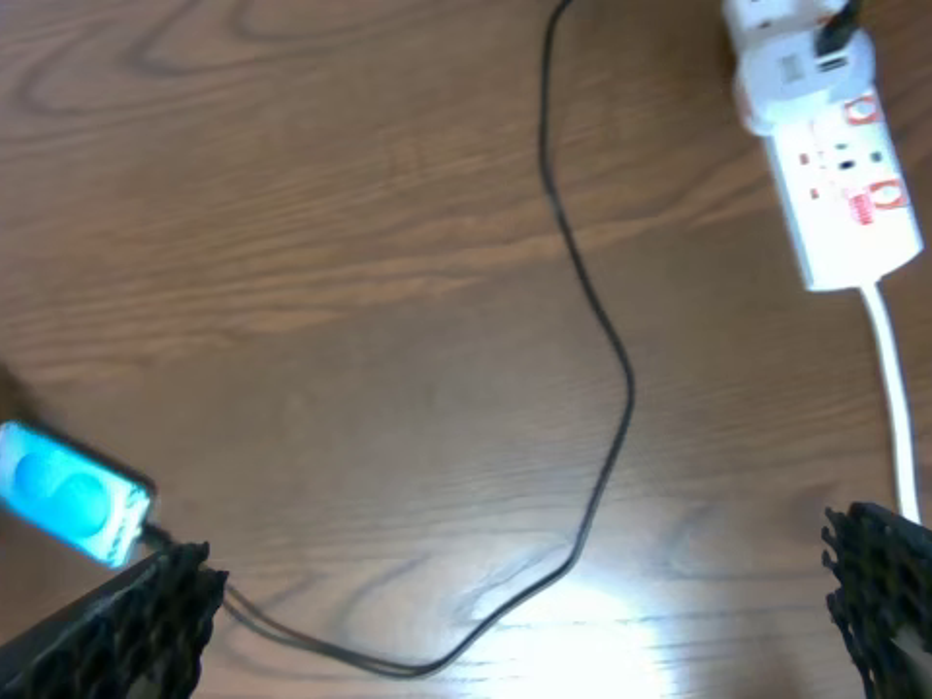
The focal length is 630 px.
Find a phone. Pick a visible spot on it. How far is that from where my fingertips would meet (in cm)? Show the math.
Where the fingertips would meet: at (495, 578), depth ≈ 9.5 cm
Phone: at (51, 482), depth ≈ 49.2 cm
Ahead = object depth - fingertip depth = 49.2 - 9.5 = 39.7 cm
Right of the fingertips ≈ -35.1 cm
Down from the fingertips ≈ 7.2 cm
Distance = √(ahead² + right² + down²) = √(39.7² + (-35.1)² + 7.2²) = 53.5 cm
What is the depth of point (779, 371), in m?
0.405
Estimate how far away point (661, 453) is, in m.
0.417
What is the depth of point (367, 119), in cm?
46.6
